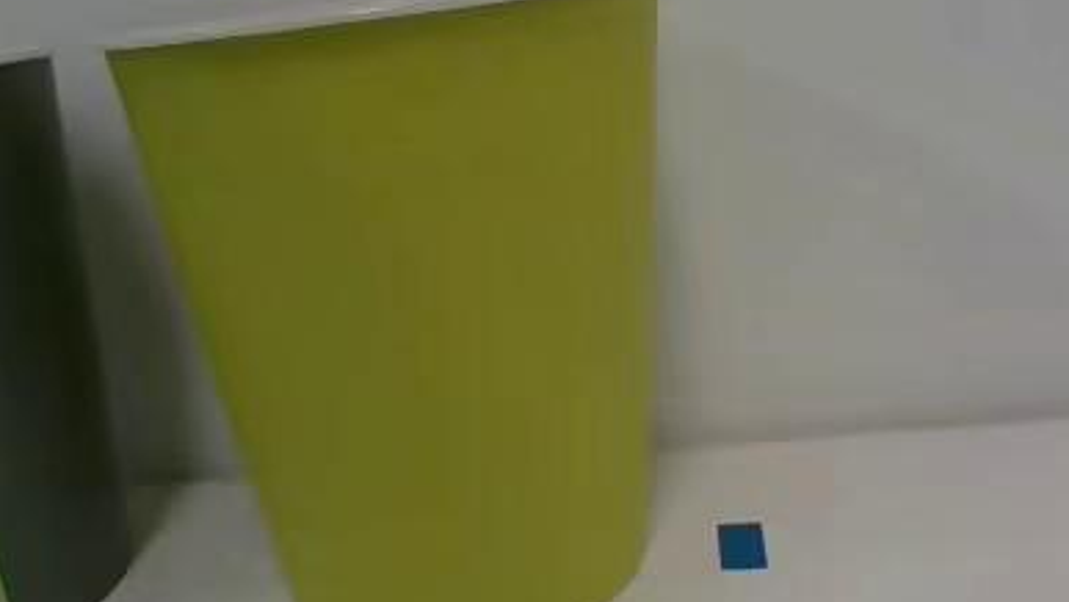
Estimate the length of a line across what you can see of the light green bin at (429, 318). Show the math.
Physical span ≈ 16.9 cm
Edges: (207, 358), (657, 305)
Span in pixels = √((657 - 207)² + (358 - 305)²) = 453 px
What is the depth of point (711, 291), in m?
0.531
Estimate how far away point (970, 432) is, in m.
0.540
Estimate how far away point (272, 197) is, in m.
0.334
